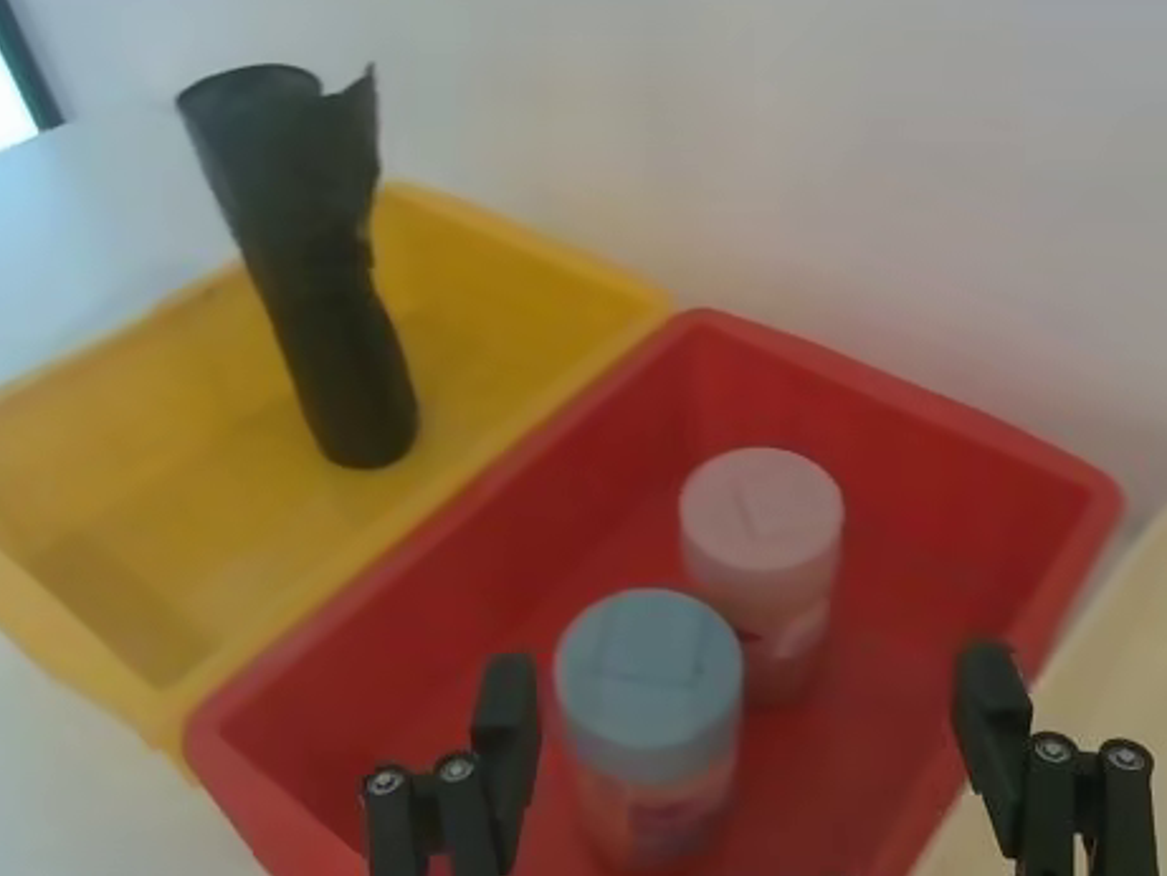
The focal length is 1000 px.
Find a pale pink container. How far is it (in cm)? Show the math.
Pixel: (763, 512)
Edge pixels: (689, 575), (836, 575)
Apparent span = 836 − 689 = 147 px
Physical span ≈ 4.6 cm
Depth = focal length × physical span / apparent span = 1000 × 4.6 / 147 = 31.3 cm
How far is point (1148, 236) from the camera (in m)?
0.36
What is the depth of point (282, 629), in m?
0.30
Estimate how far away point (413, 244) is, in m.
0.48
